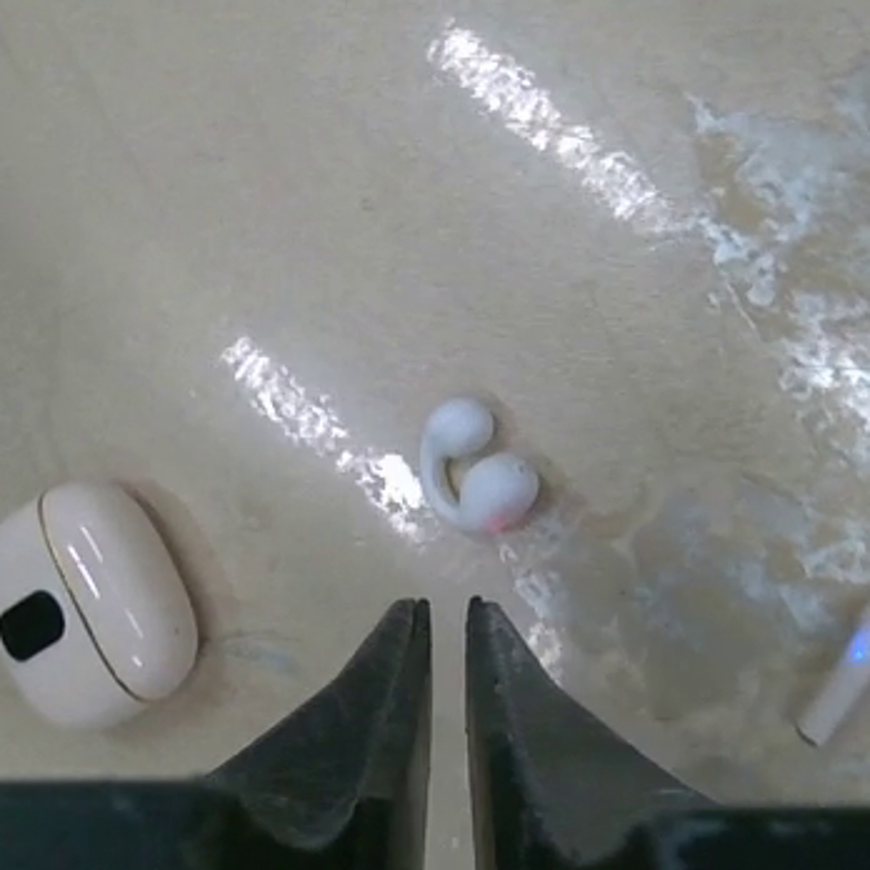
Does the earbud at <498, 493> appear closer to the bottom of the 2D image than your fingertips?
No
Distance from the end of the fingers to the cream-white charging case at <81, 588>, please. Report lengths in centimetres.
9.9
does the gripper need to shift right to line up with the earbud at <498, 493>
Yes
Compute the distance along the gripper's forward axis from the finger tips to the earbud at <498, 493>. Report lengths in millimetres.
45
